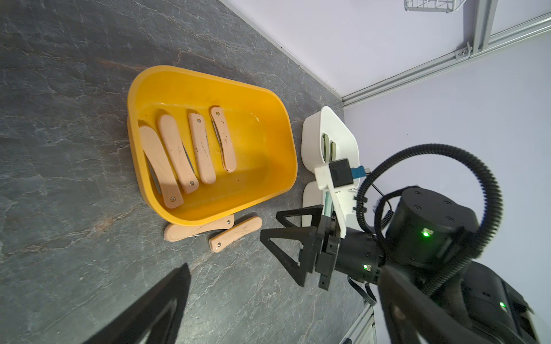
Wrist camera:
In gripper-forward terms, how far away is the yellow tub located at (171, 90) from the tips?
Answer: roughly 7.6 inches
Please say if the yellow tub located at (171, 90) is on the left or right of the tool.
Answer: left
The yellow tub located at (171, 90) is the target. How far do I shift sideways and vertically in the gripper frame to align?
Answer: 5.2 inches left / 2.5 inches up
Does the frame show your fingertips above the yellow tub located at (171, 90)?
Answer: no
